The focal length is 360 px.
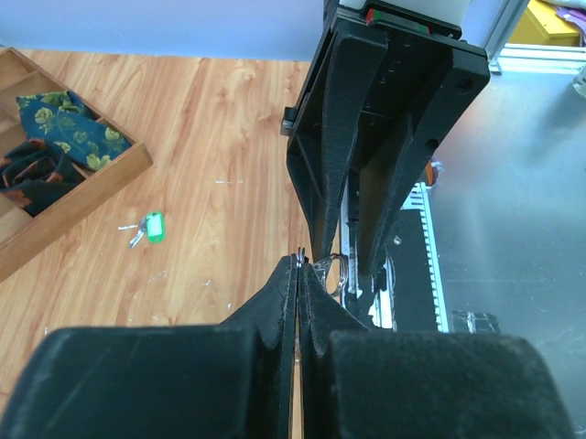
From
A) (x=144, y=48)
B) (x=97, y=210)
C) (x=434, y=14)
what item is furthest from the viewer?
(x=144, y=48)

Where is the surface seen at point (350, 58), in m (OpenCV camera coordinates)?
(0.022, -0.070, 0.151)

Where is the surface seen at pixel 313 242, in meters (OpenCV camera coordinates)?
(0.009, 0.012, 0.207)

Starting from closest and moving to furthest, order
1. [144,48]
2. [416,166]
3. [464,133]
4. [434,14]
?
1. [434,14]
2. [416,166]
3. [464,133]
4. [144,48]

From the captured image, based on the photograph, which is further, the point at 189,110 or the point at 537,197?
the point at 189,110

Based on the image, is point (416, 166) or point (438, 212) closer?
point (416, 166)

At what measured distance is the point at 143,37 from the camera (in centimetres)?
71.3

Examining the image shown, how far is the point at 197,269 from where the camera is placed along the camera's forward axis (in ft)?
1.529

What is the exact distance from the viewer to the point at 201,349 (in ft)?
0.110

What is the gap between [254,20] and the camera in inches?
26.53

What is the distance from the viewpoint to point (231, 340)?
35 mm

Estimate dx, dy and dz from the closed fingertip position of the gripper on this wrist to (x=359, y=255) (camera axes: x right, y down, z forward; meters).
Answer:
(0.037, 0.001, 0.062)

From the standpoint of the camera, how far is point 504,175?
557 millimetres

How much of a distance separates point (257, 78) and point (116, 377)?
27.00 inches

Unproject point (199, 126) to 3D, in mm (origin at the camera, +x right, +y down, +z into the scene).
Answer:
(-165, -160, 592)

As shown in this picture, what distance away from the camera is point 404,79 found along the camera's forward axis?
174 millimetres

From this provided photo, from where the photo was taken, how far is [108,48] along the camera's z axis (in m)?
0.734

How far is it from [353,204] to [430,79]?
1.144ft

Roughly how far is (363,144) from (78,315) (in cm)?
40.9

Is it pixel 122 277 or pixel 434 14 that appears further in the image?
pixel 122 277

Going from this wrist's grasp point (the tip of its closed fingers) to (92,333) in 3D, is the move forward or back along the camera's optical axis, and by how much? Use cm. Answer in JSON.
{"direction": "back", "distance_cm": 11.5}

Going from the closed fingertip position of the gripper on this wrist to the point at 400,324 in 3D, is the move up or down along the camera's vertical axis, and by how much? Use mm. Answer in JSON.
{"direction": "down", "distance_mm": 106}

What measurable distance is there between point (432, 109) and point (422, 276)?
0.338m

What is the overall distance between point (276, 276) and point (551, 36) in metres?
1.169

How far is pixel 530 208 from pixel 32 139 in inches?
27.85

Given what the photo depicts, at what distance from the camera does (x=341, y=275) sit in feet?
1.534

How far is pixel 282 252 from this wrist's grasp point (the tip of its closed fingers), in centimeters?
33.4
